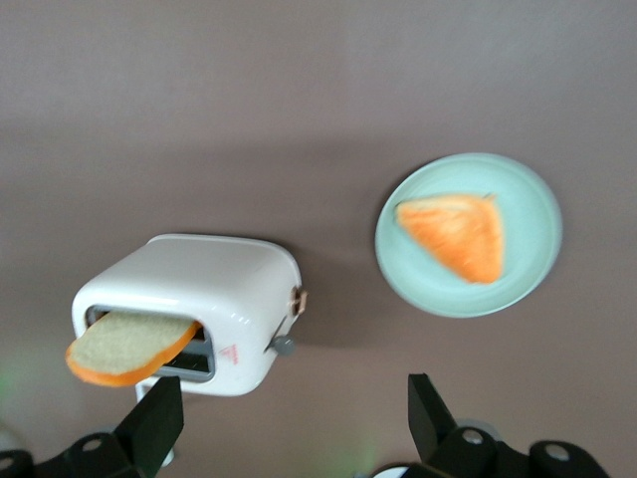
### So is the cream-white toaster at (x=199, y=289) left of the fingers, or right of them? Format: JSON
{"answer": "left"}

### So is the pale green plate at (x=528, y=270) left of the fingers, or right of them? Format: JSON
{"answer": "right"}

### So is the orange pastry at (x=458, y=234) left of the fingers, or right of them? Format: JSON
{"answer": "right"}

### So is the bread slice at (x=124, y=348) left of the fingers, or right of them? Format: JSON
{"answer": "left"}

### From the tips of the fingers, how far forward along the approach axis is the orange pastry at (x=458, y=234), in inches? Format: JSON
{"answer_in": 10.6}

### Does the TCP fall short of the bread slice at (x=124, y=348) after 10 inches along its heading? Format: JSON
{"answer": false}

